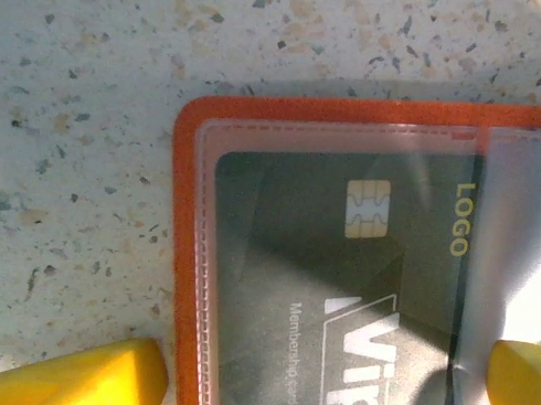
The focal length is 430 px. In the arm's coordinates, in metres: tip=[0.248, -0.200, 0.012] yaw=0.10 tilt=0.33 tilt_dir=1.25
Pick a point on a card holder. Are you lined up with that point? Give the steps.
Card holder: pixel (189, 273)
Going straight down, the gripper lands at: (320, 359)
Error right in the picture ≈ -0.026 m
Error up in the picture ≈ 0.022 m
Picture right, in the arm's axes = (cos(yaw), sin(yaw)) = (cos(0.10), sin(0.10)) = (0.995, 0.100)
Picture up, in the arm's axes = (-sin(yaw), cos(yaw)) = (-0.100, 0.995)
Move = error right × picture right + error up × picture up = -0.026 × (0.995, 0.100) + 0.022 × (-0.100, 0.995) = (-0.028, 0.019) m
Goal = tip + move = (0.248, -0.200) + (-0.028, 0.019) = (0.220, -0.181) m
Distance to move = √((-0.028)² + 0.019²) = 0.034 m
Lined up (within 0.02 m)? 0.034 ≥ 0.02, so no
